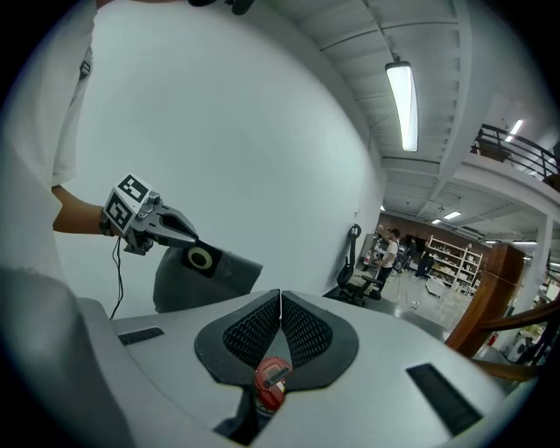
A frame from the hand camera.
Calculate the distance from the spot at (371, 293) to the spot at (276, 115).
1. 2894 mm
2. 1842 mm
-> 2
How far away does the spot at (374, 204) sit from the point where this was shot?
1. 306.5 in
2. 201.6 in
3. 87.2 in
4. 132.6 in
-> 3
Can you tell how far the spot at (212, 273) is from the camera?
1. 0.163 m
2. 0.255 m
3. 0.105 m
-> 2
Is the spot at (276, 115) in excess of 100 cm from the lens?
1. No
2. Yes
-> 1
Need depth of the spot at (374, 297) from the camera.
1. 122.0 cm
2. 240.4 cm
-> 1
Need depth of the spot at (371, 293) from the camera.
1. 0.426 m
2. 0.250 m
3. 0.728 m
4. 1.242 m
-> 4
